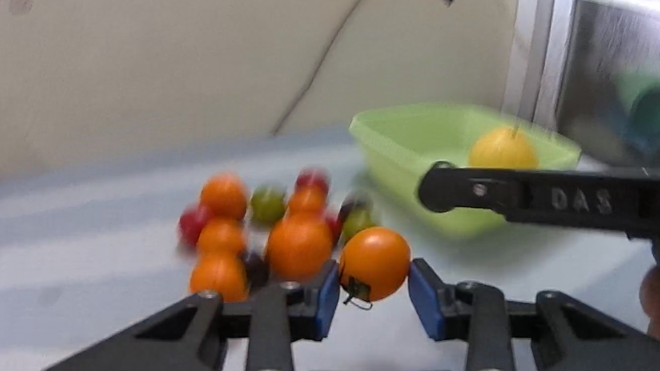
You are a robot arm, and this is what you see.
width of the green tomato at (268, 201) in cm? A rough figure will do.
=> about 3 cm
